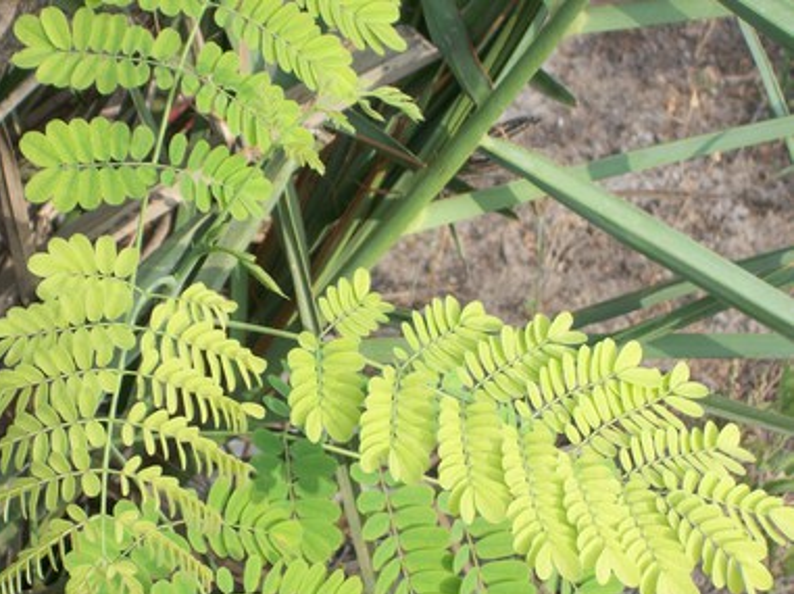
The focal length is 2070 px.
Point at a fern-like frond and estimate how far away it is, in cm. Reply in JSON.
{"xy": [134, 169], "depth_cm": 85.5}
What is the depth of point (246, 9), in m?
0.855
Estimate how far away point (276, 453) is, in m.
0.890
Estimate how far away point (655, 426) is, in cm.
83.1
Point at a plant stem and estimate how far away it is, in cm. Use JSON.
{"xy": [357, 530], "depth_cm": 102.2}
